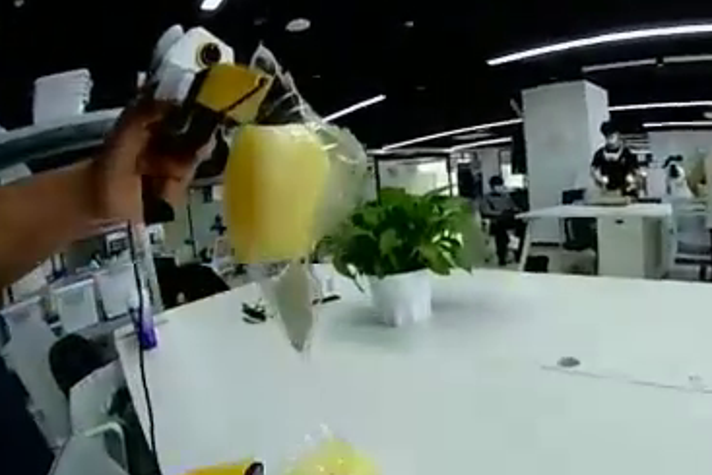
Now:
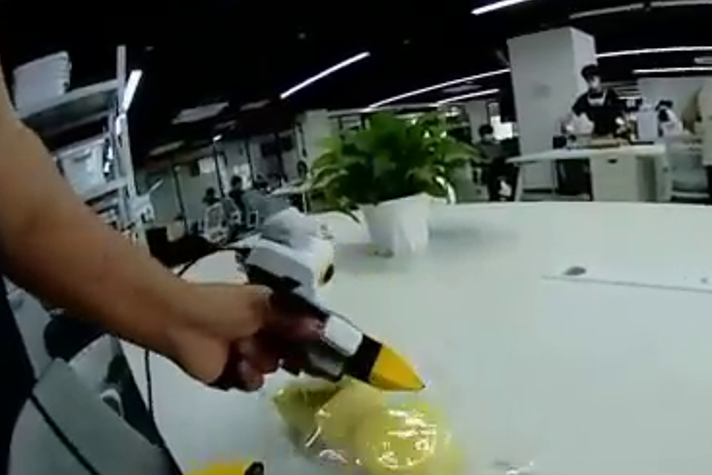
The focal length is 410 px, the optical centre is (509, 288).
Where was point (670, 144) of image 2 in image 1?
[676, 205]
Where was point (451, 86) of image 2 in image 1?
[464, 133]
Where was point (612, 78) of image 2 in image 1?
[623, 131]
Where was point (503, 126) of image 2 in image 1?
[514, 178]
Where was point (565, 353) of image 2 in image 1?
[551, 454]
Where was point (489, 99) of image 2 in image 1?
[502, 148]
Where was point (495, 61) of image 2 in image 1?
[509, 109]
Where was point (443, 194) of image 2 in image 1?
[447, 272]
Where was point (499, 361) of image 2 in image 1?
[490, 458]
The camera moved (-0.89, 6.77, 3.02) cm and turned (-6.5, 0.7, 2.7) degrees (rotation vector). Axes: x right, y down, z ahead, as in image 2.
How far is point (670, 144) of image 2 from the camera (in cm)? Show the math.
Same point in image 1: (676, 205)
Lens distortion: too large to triangulate
Estimated depth ~ 306.3 cm
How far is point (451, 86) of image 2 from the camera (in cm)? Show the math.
Same point in image 1: (464, 133)
Lens distortion: too large to triangulate
Estimated depth ~ 548.2 cm
